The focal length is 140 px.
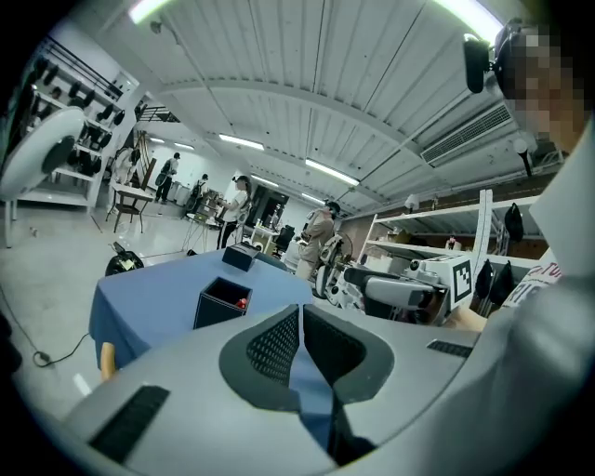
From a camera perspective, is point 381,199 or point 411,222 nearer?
point 411,222

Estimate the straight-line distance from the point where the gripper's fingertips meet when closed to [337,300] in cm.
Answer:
272.3

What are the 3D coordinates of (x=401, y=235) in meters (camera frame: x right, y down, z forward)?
(1.425, -0.014, 1.688)

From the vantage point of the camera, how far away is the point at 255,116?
2.236 m

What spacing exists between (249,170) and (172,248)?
3322mm

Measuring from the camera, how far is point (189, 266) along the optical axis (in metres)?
0.446

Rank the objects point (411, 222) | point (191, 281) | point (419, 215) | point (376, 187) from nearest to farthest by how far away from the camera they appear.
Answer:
point (191, 281) < point (419, 215) < point (411, 222) < point (376, 187)

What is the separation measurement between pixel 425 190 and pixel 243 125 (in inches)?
165.78

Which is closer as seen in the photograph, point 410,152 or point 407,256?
point 410,152

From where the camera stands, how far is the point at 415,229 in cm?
182.8

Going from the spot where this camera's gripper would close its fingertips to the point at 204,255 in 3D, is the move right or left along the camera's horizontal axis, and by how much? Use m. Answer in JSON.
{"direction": "left", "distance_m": 0.448}

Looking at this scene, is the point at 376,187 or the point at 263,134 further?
the point at 376,187

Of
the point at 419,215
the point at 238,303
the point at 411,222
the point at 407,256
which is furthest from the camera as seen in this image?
the point at 407,256

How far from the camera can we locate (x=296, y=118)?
2018 millimetres

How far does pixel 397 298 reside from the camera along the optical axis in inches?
5.01

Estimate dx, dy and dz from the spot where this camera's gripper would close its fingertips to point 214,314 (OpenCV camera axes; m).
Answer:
(-0.157, 0.086, 0.099)

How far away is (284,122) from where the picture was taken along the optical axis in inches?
86.80

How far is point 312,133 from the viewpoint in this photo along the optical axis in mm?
2278

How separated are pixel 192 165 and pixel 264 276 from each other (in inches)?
206.97

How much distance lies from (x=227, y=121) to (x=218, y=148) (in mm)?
1624

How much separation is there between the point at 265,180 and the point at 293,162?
1.225 meters

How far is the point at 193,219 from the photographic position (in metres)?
1.710

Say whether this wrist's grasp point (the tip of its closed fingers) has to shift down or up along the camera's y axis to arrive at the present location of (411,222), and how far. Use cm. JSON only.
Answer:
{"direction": "up", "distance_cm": 25.4}

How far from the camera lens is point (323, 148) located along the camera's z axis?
2619 millimetres

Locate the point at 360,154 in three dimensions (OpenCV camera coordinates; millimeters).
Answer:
(1184, -1567, 2327)

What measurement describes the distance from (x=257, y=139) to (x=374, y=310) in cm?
413.4

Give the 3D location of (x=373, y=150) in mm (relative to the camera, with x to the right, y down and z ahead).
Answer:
(1308, -1512, 2045)
